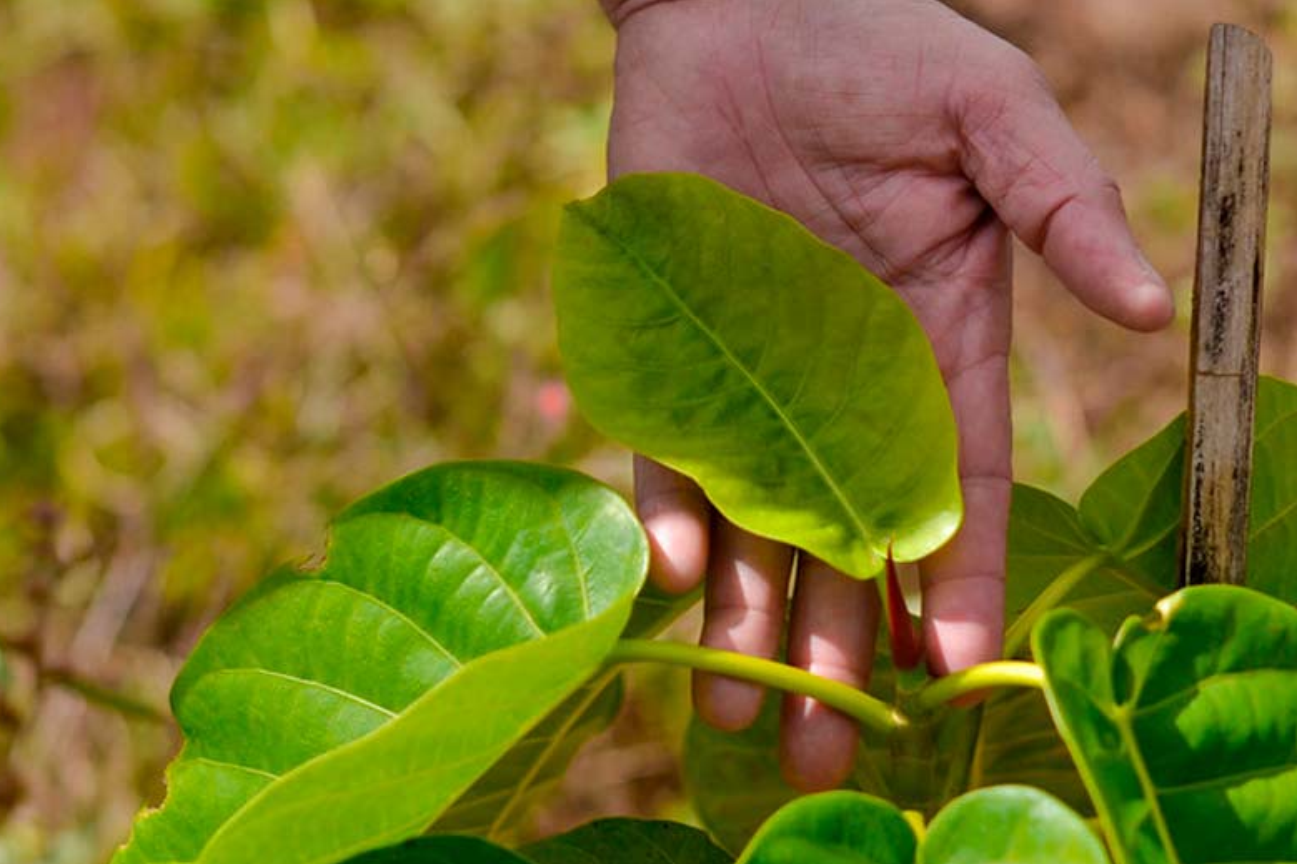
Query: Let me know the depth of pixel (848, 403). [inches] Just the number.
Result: 27.3
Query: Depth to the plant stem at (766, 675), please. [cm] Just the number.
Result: 66.6
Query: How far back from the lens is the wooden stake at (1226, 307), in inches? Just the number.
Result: 27.0
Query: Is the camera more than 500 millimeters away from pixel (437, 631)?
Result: Yes.
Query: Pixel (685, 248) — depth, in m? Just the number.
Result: 0.699
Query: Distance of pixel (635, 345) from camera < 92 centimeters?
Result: Yes.
